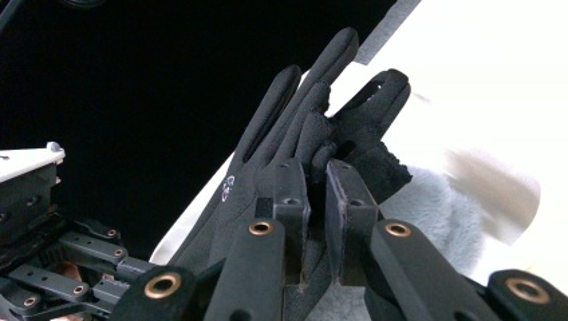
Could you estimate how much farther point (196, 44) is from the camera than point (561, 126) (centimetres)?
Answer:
57.2 cm
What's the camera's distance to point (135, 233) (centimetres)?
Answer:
100.0 cm
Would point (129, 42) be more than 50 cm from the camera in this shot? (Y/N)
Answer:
Y
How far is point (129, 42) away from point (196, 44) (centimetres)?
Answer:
16.1 cm
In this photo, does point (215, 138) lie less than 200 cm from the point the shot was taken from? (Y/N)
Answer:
Y
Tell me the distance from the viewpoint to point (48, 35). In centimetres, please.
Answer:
64.1 cm
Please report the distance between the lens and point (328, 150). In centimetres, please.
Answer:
10.6 cm
